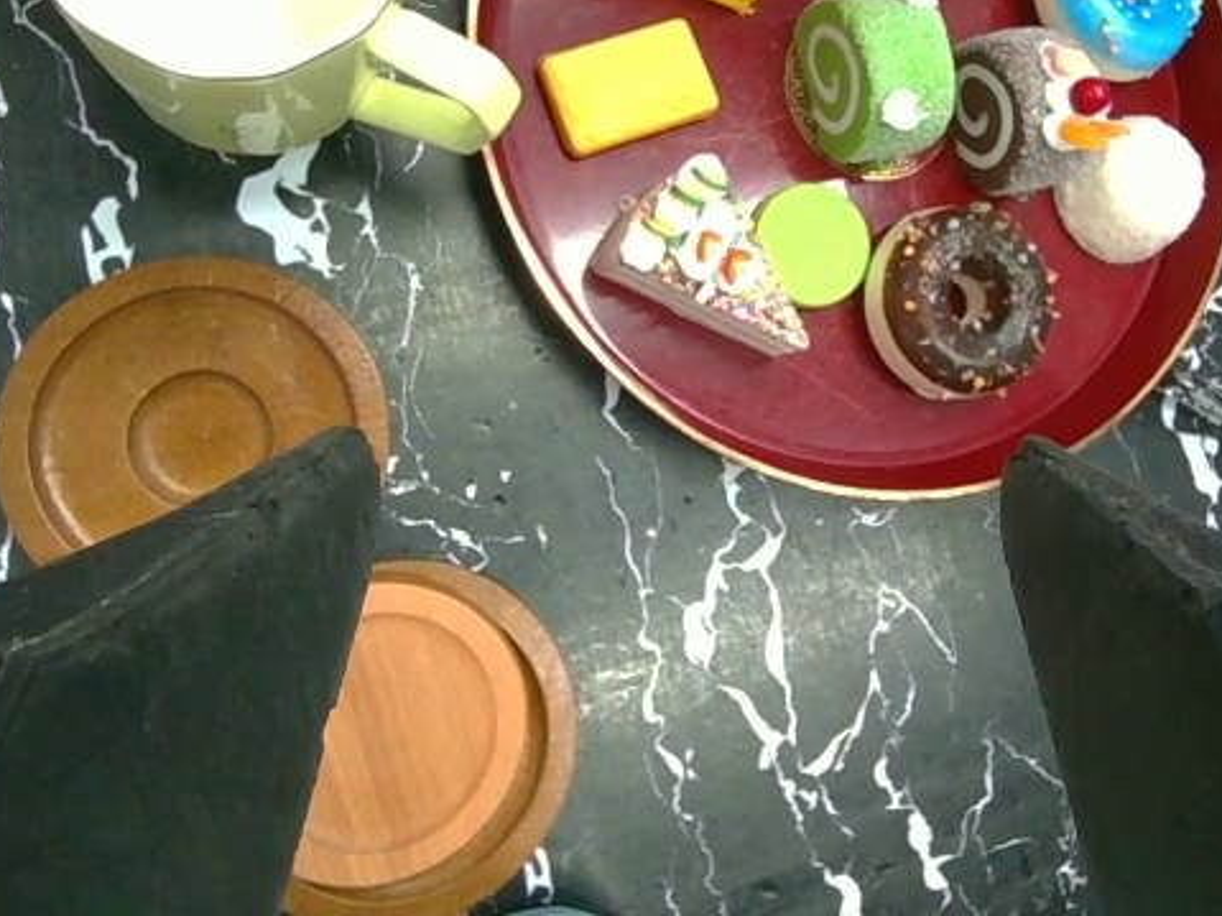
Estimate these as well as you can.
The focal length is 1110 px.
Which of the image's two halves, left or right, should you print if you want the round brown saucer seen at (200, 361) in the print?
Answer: left
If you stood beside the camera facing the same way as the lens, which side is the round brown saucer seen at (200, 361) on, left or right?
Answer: left
